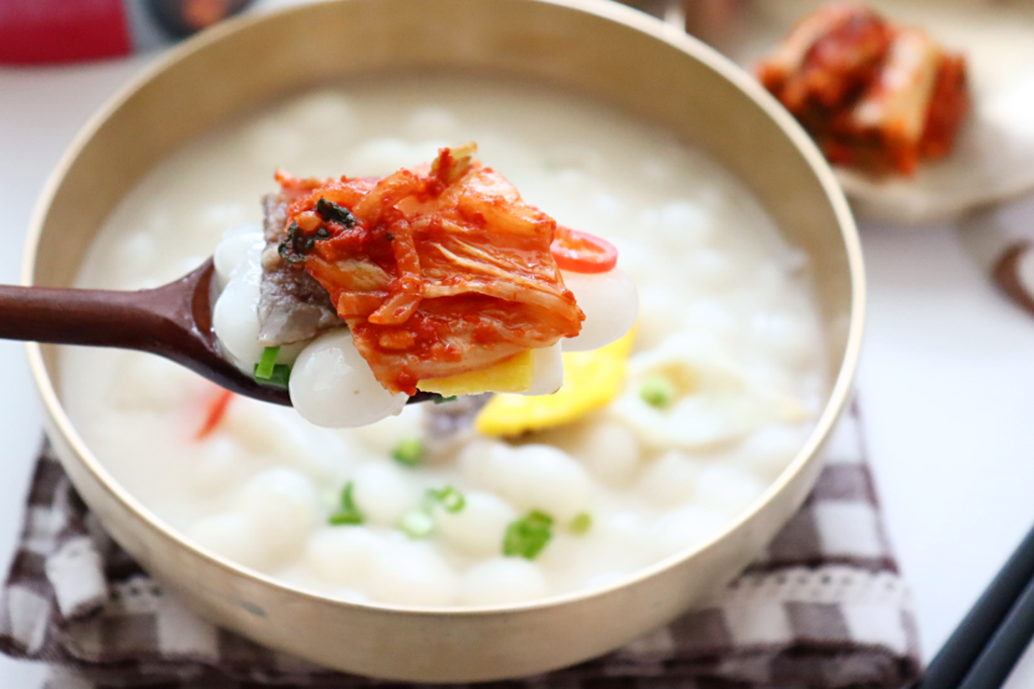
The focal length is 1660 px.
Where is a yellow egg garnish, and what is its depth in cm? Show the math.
Pixel: (569, 399)
Edges: (483, 434), (636, 335)
Size in the image = √((636 − 483)² + (434 − 335)²) = 182 px
Actual size ≈ 3.6 cm
Depth = focal length × actual size / size in the image = 1660 × 3.6 / 182 = 32.8 cm
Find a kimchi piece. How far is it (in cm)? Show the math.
Pixel: (432, 266)
Edges: (288, 214), (581, 321)
Size in the image = √((581 − 288)² + (321 − 214)²) = 312 px
Actual size ≈ 4.9 cm
Depth = focal length × actual size / size in the image = 1660 × 4.9 / 312 = 26.1 cm
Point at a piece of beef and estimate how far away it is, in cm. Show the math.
Pixel: (289, 289)
Edges: (265, 195), (301, 341)
Size in the image = √((301 − 265)² + (341 − 195)²) = 150 px
Actual size ≈ 2.5 cm
Depth = focal length × actual size / size in the image = 1660 × 2.5 / 150 = 27.7 cm
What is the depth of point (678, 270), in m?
0.358
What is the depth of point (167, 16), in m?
0.407
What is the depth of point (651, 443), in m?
0.326
